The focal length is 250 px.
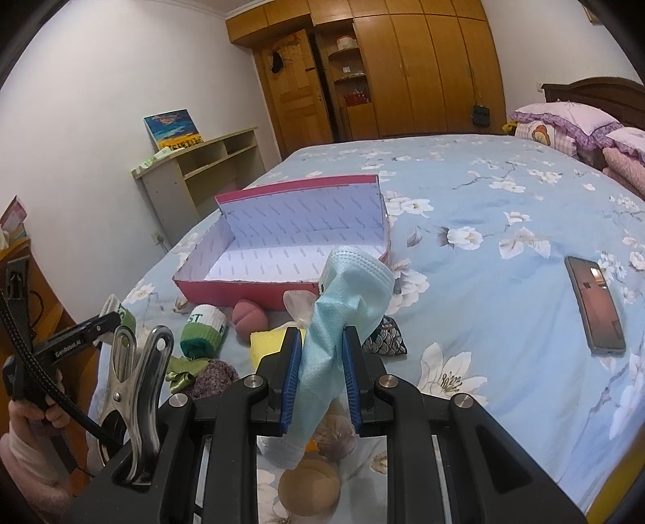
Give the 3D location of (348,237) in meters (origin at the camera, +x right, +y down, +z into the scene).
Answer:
(0.038, -0.049, 0.361)

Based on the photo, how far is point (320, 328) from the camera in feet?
0.374

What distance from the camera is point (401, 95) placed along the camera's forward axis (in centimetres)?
211.9

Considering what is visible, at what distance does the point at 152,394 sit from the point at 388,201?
0.458 m

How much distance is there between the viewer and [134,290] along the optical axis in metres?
0.395

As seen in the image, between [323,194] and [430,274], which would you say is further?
[323,194]

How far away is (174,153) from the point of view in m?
1.102

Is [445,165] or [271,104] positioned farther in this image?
[271,104]

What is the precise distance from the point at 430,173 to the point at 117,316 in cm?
70.8

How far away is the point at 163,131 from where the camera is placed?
1312mm

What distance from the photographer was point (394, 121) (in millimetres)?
2341

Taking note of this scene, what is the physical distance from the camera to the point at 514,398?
0.435ft

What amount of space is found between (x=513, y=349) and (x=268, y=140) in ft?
11.514

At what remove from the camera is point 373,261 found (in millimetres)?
131

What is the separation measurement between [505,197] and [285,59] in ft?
10.992

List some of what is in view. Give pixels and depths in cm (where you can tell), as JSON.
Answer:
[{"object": "open red box", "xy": [242, 288], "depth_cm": 26.4}, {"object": "phone", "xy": [597, 308]}, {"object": "light blue face mask", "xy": [343, 306], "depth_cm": 11.8}, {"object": "round tan puff", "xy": [308, 490]}]

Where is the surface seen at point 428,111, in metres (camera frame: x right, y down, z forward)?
(1.169, -1.758, 2.150)

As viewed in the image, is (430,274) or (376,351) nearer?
(376,351)
